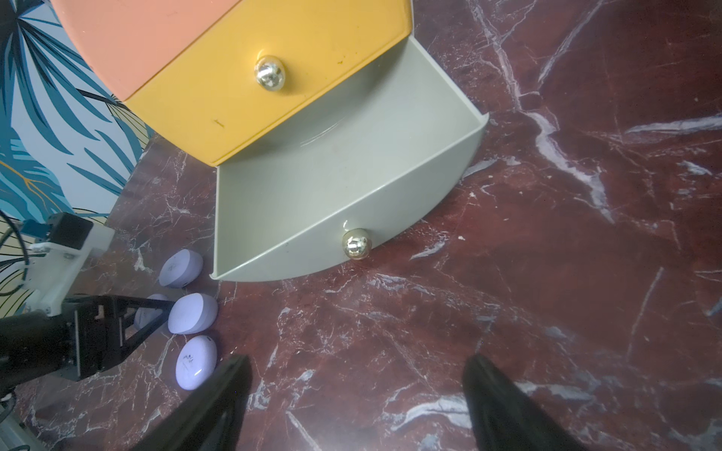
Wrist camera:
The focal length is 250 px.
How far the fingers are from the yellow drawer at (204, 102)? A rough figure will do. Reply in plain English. Right now, the yellow drawer is 216 millimetres from the gripper tips.
